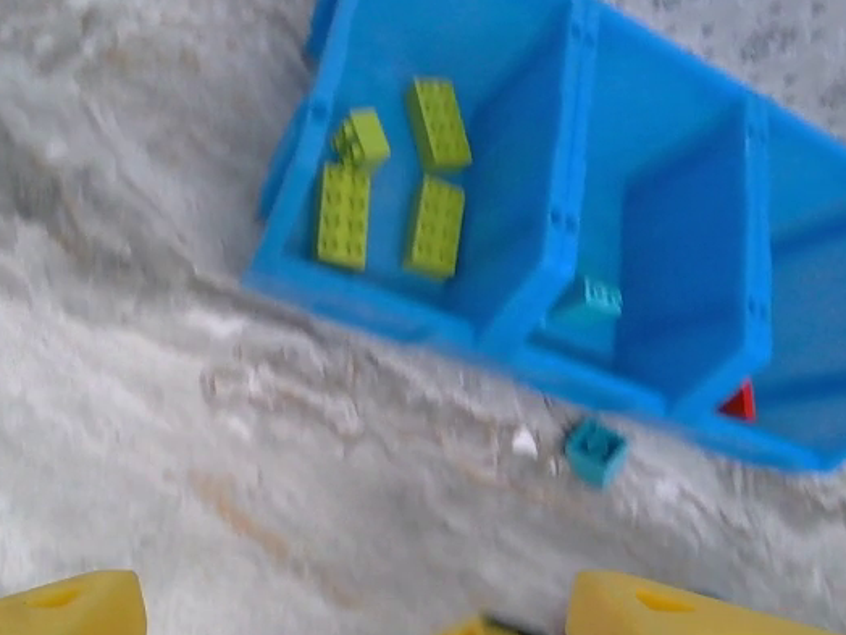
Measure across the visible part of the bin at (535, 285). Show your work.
True span ≈ 24.8 cm
Edge pixels: (533, 384), (653, 32)
Span in the image = √((653 - 533)² + (384 - 32)²) = 372 px
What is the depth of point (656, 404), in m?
0.421
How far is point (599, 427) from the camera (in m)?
0.449
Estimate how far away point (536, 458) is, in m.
0.443
